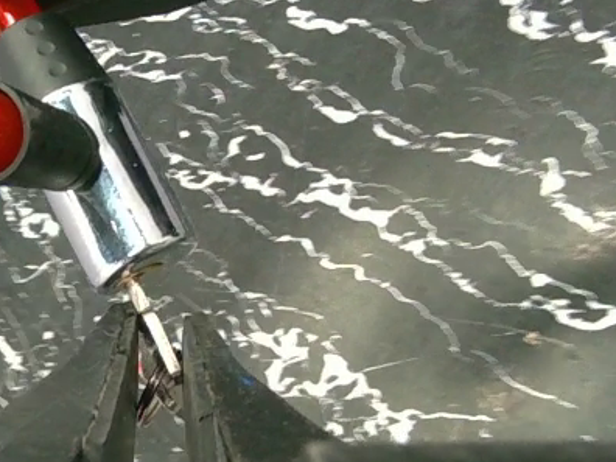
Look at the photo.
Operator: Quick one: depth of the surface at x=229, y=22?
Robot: 53.5 cm
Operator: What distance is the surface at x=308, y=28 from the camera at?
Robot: 50.6 cm
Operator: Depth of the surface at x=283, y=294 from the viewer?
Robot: 44.1 cm
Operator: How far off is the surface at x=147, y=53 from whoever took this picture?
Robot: 55.7 cm
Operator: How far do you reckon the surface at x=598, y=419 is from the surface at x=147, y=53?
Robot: 41.6 cm
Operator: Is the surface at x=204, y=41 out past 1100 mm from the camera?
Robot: no
